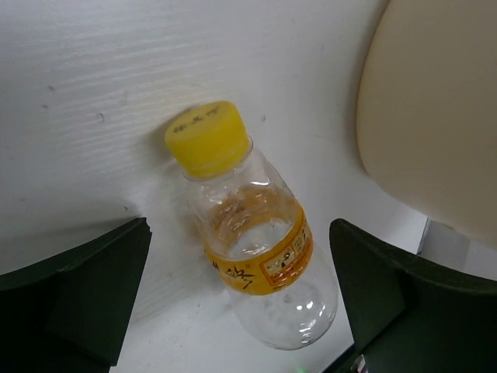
width of the yellow-capped bottle at x=280, y=280?
=> Roughly 0.051m.
